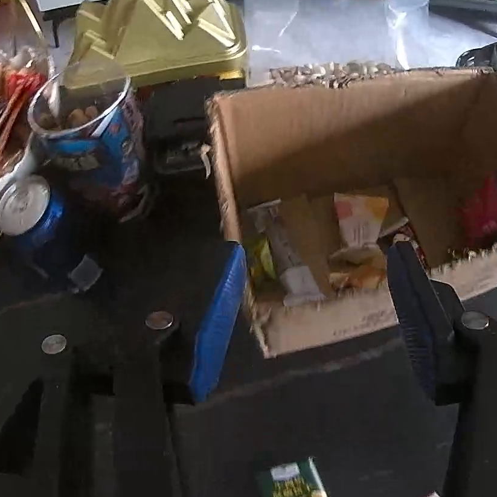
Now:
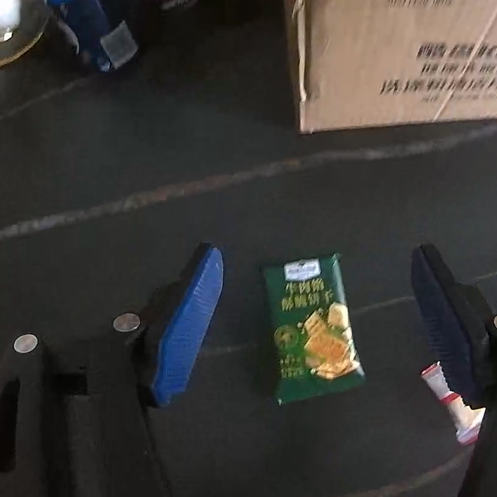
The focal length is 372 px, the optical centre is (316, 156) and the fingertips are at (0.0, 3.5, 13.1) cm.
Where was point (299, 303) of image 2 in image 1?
[287, 495]
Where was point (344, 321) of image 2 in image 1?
out of view
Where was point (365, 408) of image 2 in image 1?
out of view
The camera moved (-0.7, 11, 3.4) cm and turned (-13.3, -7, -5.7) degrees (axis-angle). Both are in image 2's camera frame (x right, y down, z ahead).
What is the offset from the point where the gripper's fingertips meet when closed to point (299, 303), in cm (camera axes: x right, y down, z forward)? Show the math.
Match in image 1: (287, 495)
Lens distortion: too large to triangulate
Depth ≈ 20.6 cm
Right of the camera ≈ -1.0 cm
Down from the camera ≈ 8.6 cm
Offset = (right, down, depth) - fingertips = (-1.0, 8.6, 20.6) - (0.0, 3.5, 13.1) = (-1.0, 5.1, 7.5) cm
Is that point where the fingertips would close? no
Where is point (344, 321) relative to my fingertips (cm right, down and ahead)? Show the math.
Match in image 1: out of view, so can't triangulate
Depth ≈ 20.2 cm
Right of the camera ≈ 1.6 cm
Down from the camera ≈ 9.7 cm
Offset = (right, down, depth) - fingertips = (1.6, 9.7, 20.2) - (0.0, 3.5, 13.1) = (1.6, 6.2, 7.1) cm
Is that point where the fingertips would close? no
